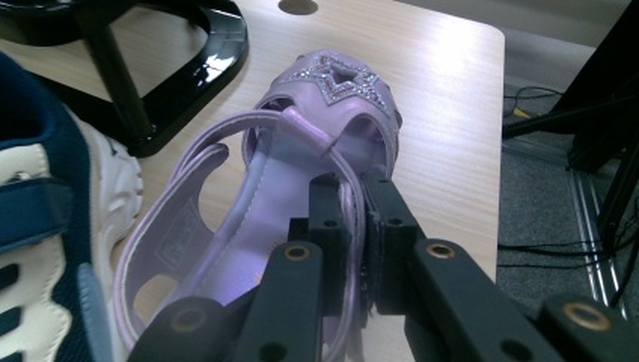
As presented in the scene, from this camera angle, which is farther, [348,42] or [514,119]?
[514,119]

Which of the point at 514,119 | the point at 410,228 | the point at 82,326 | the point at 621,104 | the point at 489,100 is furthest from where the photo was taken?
the point at 514,119

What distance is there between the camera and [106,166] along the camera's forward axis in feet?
0.609

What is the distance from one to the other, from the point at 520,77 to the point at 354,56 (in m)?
1.443

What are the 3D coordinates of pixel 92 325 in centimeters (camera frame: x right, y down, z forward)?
(-8.7, 5.5, 12.5)

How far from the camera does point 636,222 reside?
1025 millimetres

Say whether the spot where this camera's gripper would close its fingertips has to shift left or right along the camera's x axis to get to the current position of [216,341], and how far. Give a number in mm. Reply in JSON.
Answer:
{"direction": "left", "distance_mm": 25}

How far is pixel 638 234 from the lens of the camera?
98.1 centimetres

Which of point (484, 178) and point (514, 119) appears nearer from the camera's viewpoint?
point (484, 178)

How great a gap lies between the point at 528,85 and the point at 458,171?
1479mm

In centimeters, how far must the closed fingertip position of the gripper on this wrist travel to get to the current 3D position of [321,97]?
4.0

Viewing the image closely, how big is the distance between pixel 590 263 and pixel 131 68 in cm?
120.3

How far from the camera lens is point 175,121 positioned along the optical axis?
0.814ft

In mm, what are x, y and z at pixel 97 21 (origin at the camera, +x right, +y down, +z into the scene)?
(-114, -82, 167)

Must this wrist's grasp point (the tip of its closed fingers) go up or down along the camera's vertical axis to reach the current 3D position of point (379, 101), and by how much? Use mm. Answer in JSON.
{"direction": "up", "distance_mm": 39}

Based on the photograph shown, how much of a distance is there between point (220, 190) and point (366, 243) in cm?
15.7

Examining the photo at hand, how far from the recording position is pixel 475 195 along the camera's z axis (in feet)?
0.783

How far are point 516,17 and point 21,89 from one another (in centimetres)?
164.0

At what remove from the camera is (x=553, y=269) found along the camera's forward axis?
92.4 centimetres

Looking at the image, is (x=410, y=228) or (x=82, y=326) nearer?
(x=410, y=228)

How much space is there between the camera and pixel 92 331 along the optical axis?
0.406 ft

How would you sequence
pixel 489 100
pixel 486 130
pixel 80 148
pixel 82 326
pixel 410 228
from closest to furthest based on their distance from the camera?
pixel 410 228
pixel 82 326
pixel 80 148
pixel 486 130
pixel 489 100

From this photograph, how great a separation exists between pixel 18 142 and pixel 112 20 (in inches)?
3.47

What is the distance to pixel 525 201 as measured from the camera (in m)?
1.057

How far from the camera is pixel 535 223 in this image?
3.308 ft

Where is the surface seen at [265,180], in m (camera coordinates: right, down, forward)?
(-0.022, 0.000, 0.136)

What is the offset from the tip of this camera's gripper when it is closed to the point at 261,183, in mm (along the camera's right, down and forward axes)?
(-32, -5, 23)
